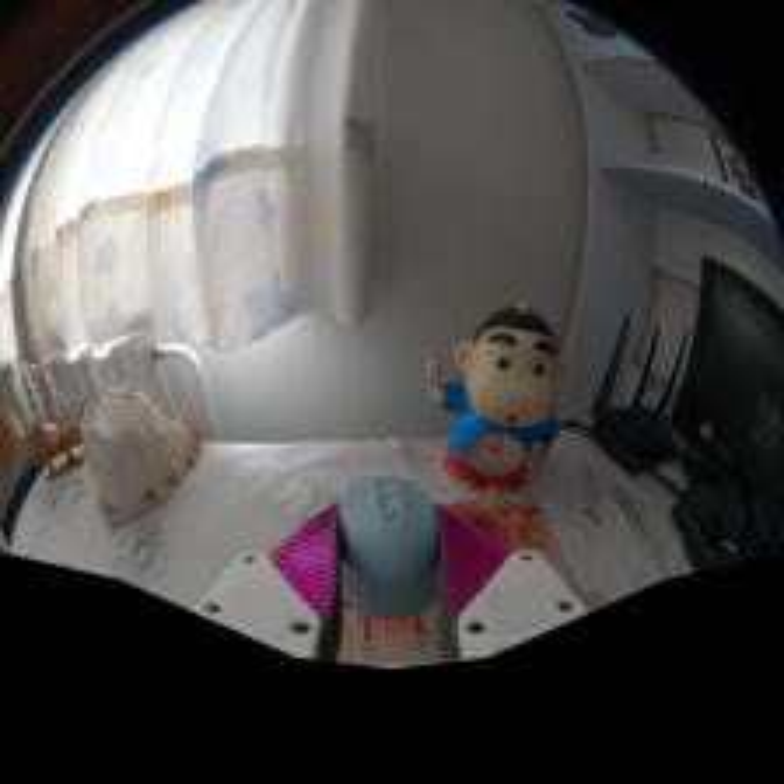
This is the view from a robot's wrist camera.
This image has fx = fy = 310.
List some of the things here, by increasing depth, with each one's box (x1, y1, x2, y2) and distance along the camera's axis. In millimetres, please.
- cartoon boy figurine: [430, 304, 567, 490]; 270 mm
- red patterned paper: [340, 494, 584, 665]; 317 mm

